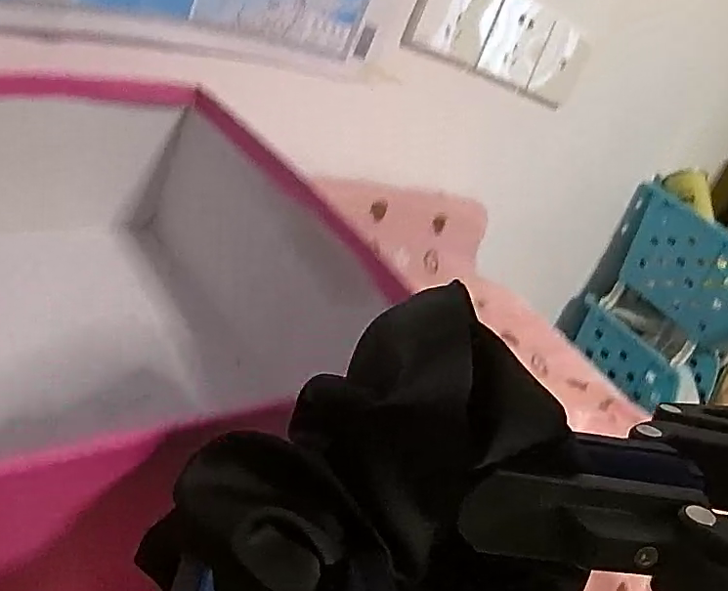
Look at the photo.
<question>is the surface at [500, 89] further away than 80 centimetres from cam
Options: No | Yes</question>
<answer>No</answer>
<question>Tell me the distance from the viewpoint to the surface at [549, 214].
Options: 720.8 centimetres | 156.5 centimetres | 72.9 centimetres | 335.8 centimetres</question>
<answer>72.9 centimetres</answer>
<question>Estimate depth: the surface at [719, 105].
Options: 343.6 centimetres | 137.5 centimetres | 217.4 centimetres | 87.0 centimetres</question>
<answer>87.0 centimetres</answer>
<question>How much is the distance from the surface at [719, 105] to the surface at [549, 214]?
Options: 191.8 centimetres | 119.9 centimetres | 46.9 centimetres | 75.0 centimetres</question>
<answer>46.9 centimetres</answer>
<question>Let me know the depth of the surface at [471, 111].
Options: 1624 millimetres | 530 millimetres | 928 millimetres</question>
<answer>530 millimetres</answer>
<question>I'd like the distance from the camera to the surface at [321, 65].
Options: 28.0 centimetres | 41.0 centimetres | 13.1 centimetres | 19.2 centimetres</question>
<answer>41.0 centimetres</answer>
